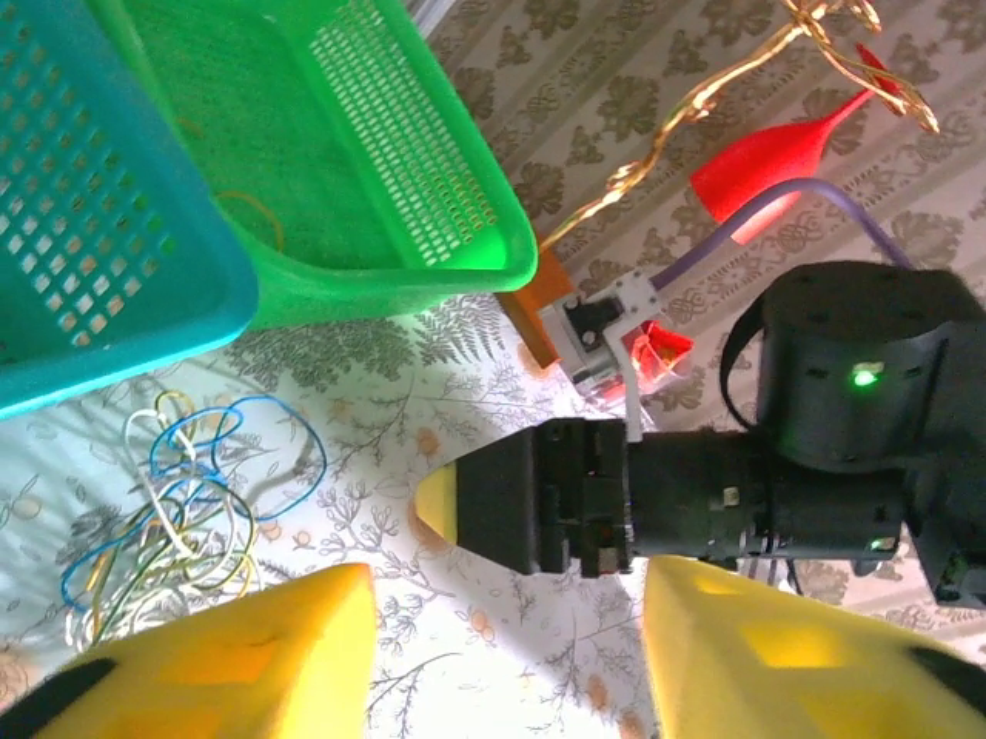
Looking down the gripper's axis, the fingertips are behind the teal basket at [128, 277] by 7 inches.
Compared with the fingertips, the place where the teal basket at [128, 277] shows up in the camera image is higher.
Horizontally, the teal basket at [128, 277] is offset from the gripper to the left.
